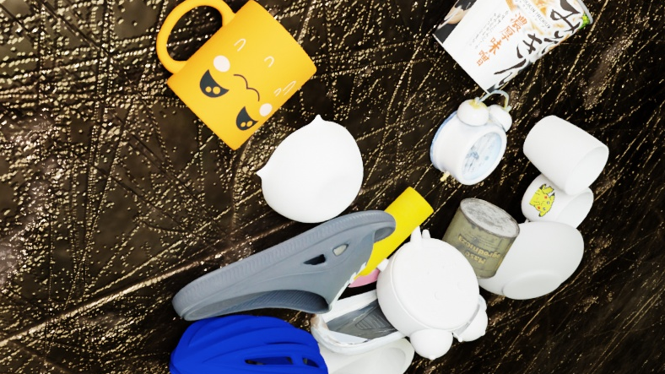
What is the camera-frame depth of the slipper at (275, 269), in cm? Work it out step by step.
Edge pixels: (180, 317), (395, 222)
Physical size across the line of sight ~ 25.3 cm
Apparent size = sqrt((395 - 180)**2 + (317 - 222)**2) = 235 px
Focal length ~ 770 px
Distance = focal length * physical size / apparent size = 770 * 25.3 / 235 = 82.9 cm
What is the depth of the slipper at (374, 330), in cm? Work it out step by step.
Edge pixels: (310, 329), (485, 307)
Physical size across the line of sight ~ 23.9 cm
Apparent size = sqrt((485 - 310)**2 + (329 - 307)**2) = 176 px
Distance = focal length * physical size / apparent size = 770 * 23.9 / 176 = 104.6 cm
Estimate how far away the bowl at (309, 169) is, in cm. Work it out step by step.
Edge pixels: (352, 135), (276, 212)
Physical size across the line of sight ~ 11.3 cm
Apparent size = sqrt((352 - 276)**2 + (212 - 135)**2) = 108 px
Distance = focal length * physical size / apparent size = 770 * 11.3 / 108 = 80.6 cm
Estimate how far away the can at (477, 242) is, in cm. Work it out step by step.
Edge pixels: (512, 216), (476, 276)
Physical size across the line of sight ~ 9.5 cm
Apparent size = sqrt((512 - 476)**2 + (276 - 216)**2) = 70 px
Distance = focal length * physical size / apparent size = 770 * 9.5 / 70 = 104.5 cm
